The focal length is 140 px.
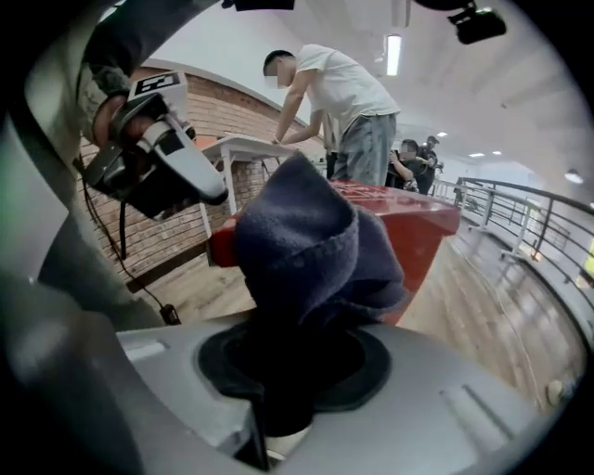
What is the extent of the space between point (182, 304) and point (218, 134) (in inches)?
50.84

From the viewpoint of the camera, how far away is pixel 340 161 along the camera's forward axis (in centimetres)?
77.5

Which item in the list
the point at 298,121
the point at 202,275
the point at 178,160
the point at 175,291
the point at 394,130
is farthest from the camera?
the point at 298,121

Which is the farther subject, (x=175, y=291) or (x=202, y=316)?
(x=175, y=291)

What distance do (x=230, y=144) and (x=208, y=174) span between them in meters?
0.667

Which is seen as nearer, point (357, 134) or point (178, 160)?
point (178, 160)

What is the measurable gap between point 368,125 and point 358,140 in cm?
8.1

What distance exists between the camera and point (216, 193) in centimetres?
11.4

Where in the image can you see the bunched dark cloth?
(305, 242)

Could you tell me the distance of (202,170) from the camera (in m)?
0.101

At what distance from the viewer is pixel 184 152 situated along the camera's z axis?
0.088 m

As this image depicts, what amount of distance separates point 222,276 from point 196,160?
90.8cm

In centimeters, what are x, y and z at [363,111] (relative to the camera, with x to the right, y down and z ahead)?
(28.7, -54.3, 46.0)

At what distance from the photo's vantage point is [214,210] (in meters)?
1.126

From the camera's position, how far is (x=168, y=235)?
78.7 cm

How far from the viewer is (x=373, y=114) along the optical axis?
1.468ft

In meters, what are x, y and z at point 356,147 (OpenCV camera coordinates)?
(0.273, -0.407, 0.558)

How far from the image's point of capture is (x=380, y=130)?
48.3 cm
